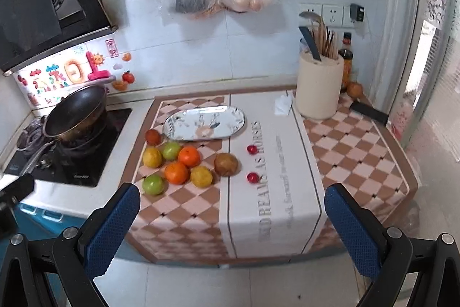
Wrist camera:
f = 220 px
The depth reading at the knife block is 63.0 cm.
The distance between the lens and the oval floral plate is 75.5 cm.
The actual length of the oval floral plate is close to 27.9 cm.
